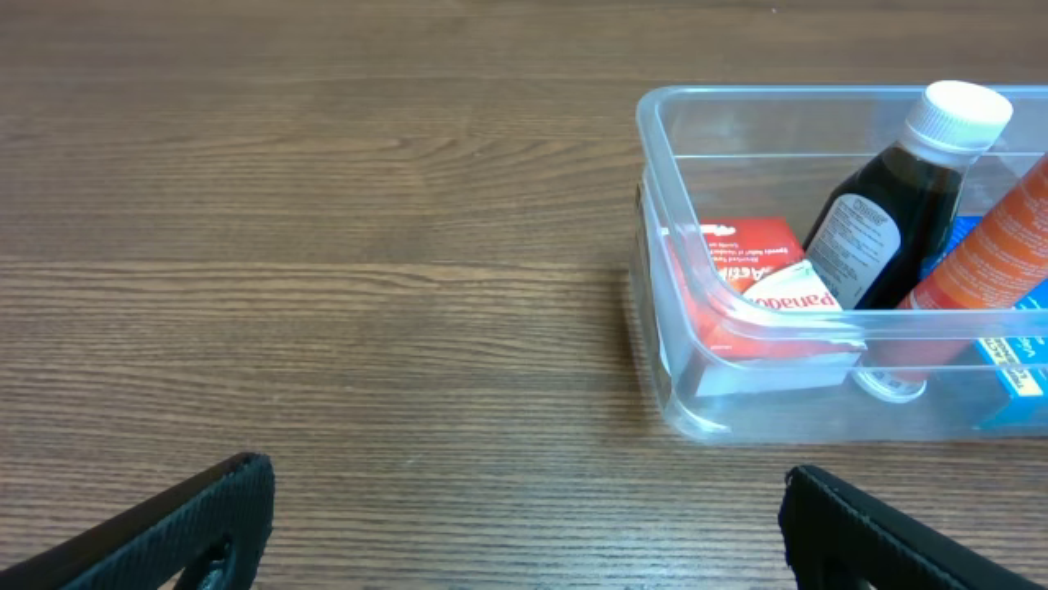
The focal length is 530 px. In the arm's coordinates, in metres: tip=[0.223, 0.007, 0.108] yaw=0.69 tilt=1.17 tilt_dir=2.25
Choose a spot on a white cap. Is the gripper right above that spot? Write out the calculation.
White cap: pixel (958, 117)
Where the gripper would land: below the picture
Offset right in the picture ≈ 0.161 m
Offset up in the picture ≈ 0.145 m
Picture right, in the arm's axes = (cos(yaw), sin(yaw)) = (cos(0.69), sin(0.69)) = (0.771, 0.637)
Picture up, in the arm's axes = (-sin(yaw), cos(yaw)) = (-0.637, 0.771)
Move = offset right × picture right + offset up × picture up = 0.161 × (0.771, 0.637) + 0.145 × (-0.637, 0.771) = (0.032, 0.214) m
Goal = tip + move = (0.223, 0.007) + (0.032, 0.214) = (0.255, 0.221) m
Length of the move = √(0.032² + 0.214²) = 0.216 m
Lined up (within 0.02 m)? 0.216 ≥ 0.02, so no
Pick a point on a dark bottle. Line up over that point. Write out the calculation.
Dark bottle: pixel (886, 218)
Where the gripper would land: below the picture
Offset right in the picture ≈ 0.156 m
Offset up in the picture ≈ 0.139 m
Picture right, in the arm's axes = (cos(yaw), sin(yaw)) = (cos(0.69), sin(0.69)) = (0.771, 0.637)
Picture up, in the arm's axes = (-sin(yaw), cos(yaw)) = (-0.637, 0.771)
Move = offset right × picture right + offset up × picture up = 0.156 × (0.771, 0.637) + 0.139 × (-0.637, 0.771) = (0.032, 0.207) m
Goal = tip + move = (0.223, 0.007) + (0.032, 0.207) = (0.255, 0.214) m
Length of the move = √(0.032² + 0.207²) = 0.209 m
Lined up before the move (within 0.02 m)? 0.209 ≥ 0.02, so no
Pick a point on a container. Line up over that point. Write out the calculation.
Container: pixel (755, 148)
Where the gripper would land: below the picture
Offset right in the picture ≈ 0.110 m
Offset up in the picture ≈ 0.185 m
Picture right, in the arm's axes = (cos(yaw), sin(yaw)) = (cos(0.69), sin(0.69)) = (0.771, 0.637)
Picture up, in the arm's axes = (-sin(yaw), cos(yaw)) = (-0.637, 0.771)
Move = offset right × picture right + offset up × picture up = 0.110 × (0.771, 0.637) + 0.185 × (-0.637, 0.771) = (-0.033, 0.213) m
Goal = tip + move = (0.223, 0.007) + (-0.033, 0.213) = (0.190, 0.220) m
Length of the move = √((-0.033)² + 0.213²) = 0.216 m
Lined up before the move (within 0.02 m)? 0.216 ≥ 0.02, so no
